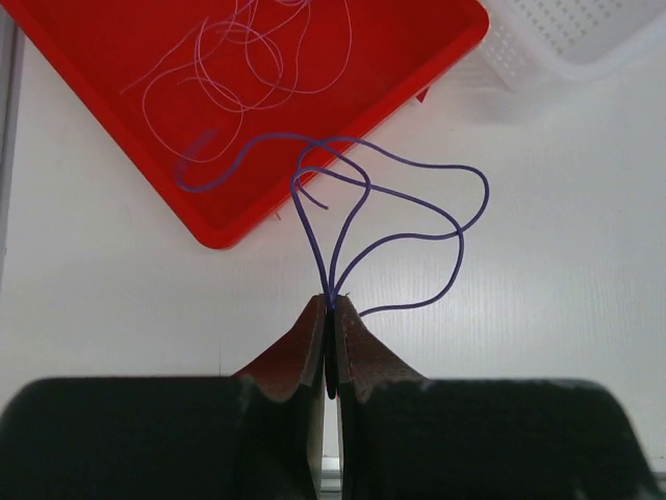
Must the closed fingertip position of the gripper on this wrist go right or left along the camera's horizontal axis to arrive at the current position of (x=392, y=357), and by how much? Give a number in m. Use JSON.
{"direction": "right", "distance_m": 0.017}

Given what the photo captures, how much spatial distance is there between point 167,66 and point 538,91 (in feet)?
1.201

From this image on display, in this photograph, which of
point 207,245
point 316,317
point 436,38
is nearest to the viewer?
point 316,317

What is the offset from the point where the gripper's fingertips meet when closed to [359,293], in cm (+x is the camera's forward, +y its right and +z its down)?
(22.7, 3.7, 1.3)

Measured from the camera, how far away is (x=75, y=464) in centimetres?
2.9

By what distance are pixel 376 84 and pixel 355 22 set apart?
68mm

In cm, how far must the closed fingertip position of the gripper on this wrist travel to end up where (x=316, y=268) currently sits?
23.1

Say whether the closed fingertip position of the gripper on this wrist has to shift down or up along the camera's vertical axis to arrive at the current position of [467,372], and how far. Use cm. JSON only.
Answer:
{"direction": "down", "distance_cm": 8.4}

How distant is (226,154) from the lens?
38.6cm

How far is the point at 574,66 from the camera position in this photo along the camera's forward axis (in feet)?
0.929

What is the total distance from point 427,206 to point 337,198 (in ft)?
0.280

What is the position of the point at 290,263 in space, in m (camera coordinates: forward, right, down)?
(0.381, -0.028, 0.002)

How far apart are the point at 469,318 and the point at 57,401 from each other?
0.376 m

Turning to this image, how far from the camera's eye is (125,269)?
384mm

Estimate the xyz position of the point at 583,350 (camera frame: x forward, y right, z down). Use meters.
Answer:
(0.365, 0.243, 0.082)

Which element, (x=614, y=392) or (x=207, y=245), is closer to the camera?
(x=207, y=245)

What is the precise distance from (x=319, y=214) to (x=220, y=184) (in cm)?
9.7

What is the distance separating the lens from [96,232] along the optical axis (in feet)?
1.274

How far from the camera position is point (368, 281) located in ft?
1.238

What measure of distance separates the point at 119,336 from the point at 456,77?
0.407 meters

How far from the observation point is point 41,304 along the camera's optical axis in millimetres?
383

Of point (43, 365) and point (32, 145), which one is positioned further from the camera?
point (32, 145)

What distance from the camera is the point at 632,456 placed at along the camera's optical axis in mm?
28

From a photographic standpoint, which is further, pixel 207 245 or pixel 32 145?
pixel 32 145

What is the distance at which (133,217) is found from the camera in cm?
38.8

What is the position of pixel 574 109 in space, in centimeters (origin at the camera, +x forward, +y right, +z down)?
(38.7, 25.1, -14.8)

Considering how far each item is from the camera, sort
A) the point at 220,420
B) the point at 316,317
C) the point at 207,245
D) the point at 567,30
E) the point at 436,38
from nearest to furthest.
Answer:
1. the point at 220,420
2. the point at 316,317
3. the point at 207,245
4. the point at 436,38
5. the point at 567,30
